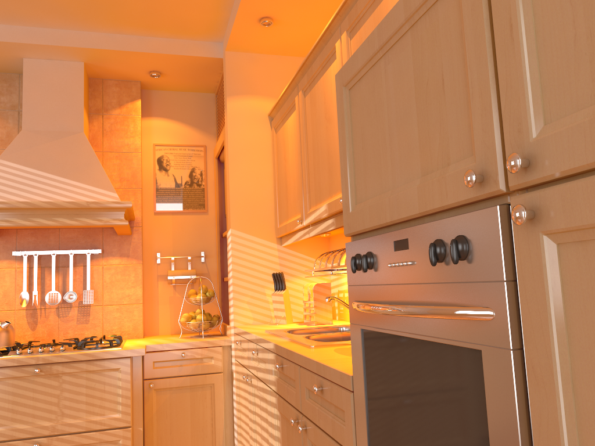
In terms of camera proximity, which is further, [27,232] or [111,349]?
[27,232]

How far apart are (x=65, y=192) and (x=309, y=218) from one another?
56.0 inches

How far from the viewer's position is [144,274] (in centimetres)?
350

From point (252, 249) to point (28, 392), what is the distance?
1356mm

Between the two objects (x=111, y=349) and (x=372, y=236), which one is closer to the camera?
(x=372, y=236)

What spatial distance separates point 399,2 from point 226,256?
9.43 feet

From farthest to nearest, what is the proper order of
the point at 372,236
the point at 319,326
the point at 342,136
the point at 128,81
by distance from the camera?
the point at 128,81
the point at 319,326
the point at 342,136
the point at 372,236

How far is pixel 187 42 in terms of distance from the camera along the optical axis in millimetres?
3172

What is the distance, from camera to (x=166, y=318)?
3.50 m

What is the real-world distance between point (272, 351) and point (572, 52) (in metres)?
1.67

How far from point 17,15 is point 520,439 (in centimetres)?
314

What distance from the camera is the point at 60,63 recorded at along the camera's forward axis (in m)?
3.14

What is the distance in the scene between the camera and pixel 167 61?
323 cm

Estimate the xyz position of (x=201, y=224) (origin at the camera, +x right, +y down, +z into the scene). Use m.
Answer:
(-0.68, 0.01, 3.65)

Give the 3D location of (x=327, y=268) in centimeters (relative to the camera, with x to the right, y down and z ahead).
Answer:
(13, 20, 228)

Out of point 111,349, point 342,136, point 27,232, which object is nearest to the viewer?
point 342,136

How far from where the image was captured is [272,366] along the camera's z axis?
2.01 meters

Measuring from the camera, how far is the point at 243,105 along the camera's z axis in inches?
123

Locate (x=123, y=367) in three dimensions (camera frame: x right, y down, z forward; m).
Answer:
(-0.91, 0.76, 2.70)

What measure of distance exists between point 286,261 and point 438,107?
2271 millimetres

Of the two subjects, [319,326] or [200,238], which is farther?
[200,238]

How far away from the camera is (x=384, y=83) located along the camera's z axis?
1045 mm

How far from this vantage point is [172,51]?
124 inches
